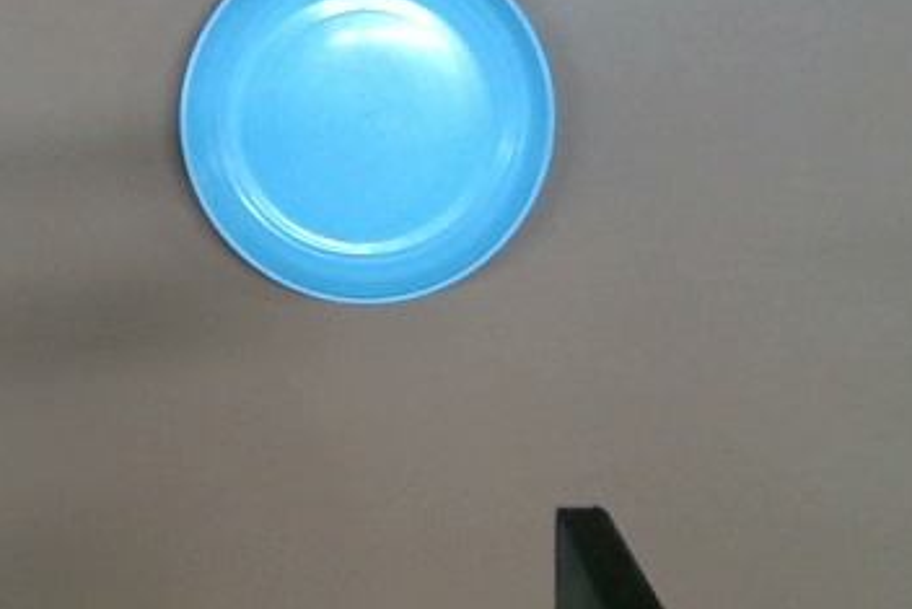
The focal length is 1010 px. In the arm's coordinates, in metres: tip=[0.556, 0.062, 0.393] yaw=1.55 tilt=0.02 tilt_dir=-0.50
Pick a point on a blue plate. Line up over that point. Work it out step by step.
Blue plate: pixel (366, 97)
Where the gripper would land: (310, 172)
Gap right in the picture ≈ 0.031 m
Gap up in the picture ≈ 0.041 m
Picture right, in the arm's axes = (cos(yaw), sin(yaw)) = (cos(1.55), sin(1.55)) = (0.021, 1.000)
Picture up, in the arm's axes = (-sin(yaw), cos(yaw)) = (-1.000, 0.021)
Move = gap right × picture right + gap up × picture up = 0.031 × (0.021, 1.000) + 0.041 × (-1.000, 0.021) = (-0.040, 0.032) m
Target = tip + move = (0.556, 0.062) + (-0.040, 0.032) = (0.516, 0.094) m
Length of the move = √((-0.040)² + 0.032²) = 0.051 m
Lined up already (within 0.02 m)? 0.051 ≥ 0.02, so no
